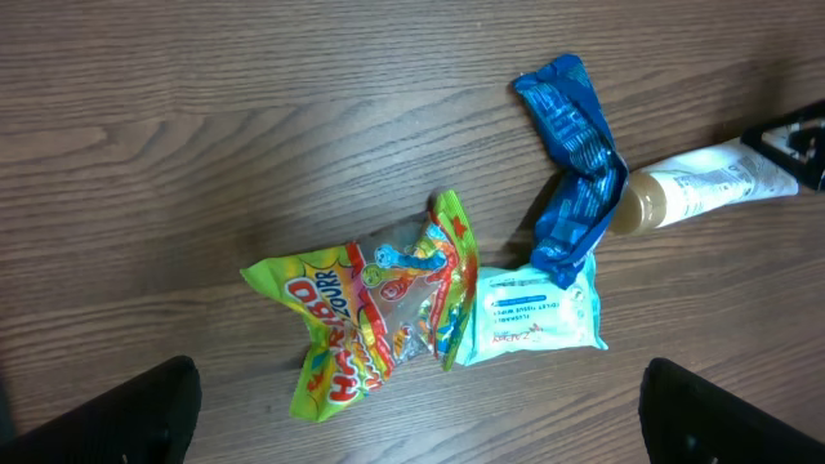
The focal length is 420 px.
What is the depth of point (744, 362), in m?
0.421
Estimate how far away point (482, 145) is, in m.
0.340
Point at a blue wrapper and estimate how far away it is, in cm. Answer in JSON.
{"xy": [557, 92], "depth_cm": 31.6}
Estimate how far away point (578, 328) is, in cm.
33.9
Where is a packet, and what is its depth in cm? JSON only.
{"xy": [531, 316], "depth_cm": 33.1}
